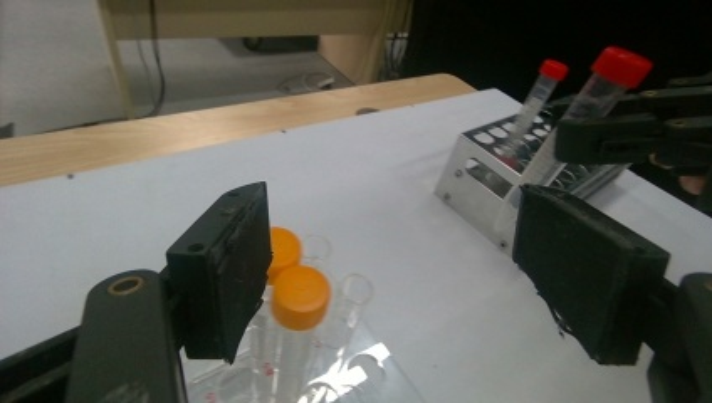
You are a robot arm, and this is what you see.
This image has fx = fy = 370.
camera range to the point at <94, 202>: 28.9 cm.
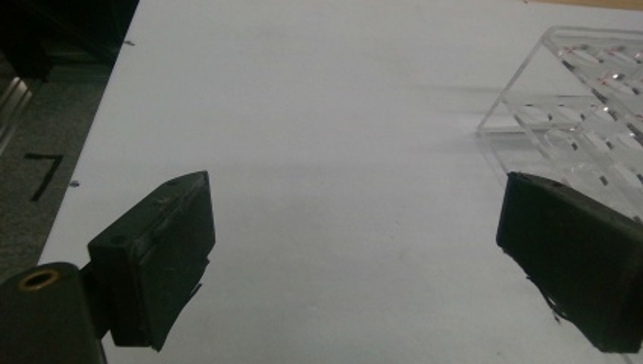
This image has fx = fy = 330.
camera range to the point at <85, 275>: 6.1 cm.
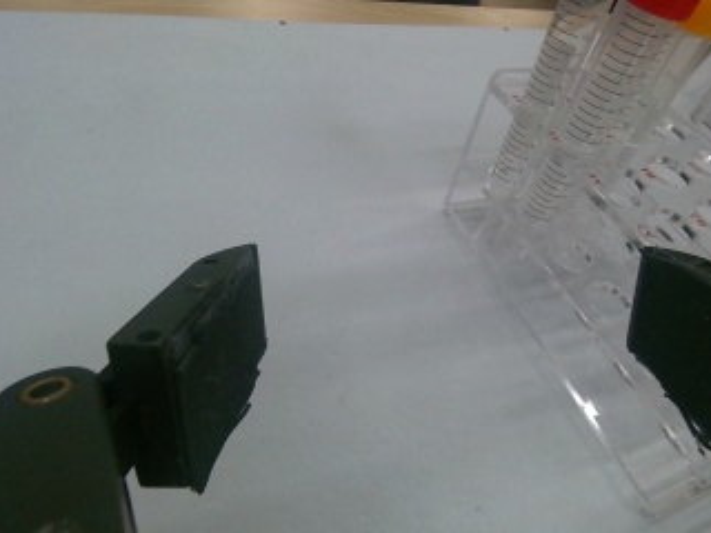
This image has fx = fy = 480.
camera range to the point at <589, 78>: 17.3 cm.
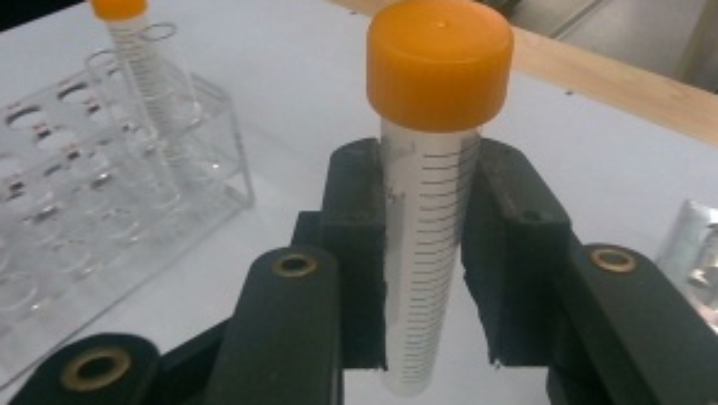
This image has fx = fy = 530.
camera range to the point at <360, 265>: 7.9 cm.
